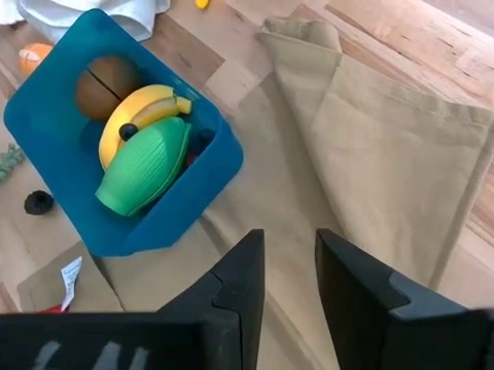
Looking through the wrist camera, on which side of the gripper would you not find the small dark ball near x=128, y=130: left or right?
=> Right
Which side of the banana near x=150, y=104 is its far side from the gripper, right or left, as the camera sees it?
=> Left
